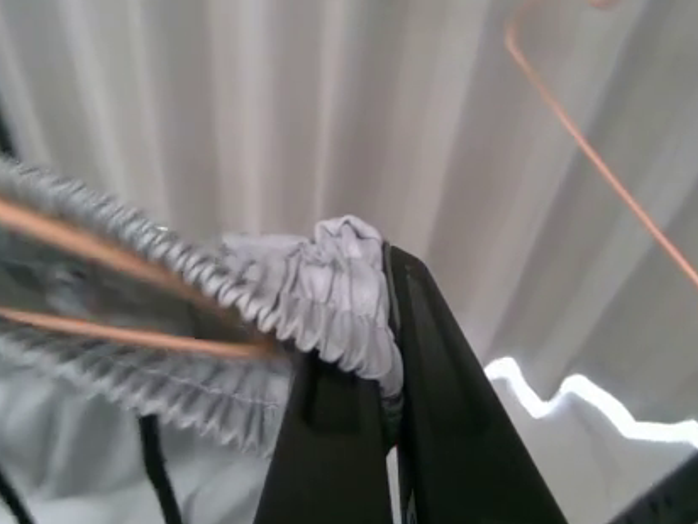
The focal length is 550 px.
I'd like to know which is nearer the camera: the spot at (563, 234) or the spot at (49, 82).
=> spot at (563, 234)
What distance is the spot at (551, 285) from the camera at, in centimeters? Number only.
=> 110.4
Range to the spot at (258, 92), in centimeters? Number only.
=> 109.0
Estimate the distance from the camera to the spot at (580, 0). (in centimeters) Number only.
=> 78.8
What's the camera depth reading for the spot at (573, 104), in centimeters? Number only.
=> 87.7
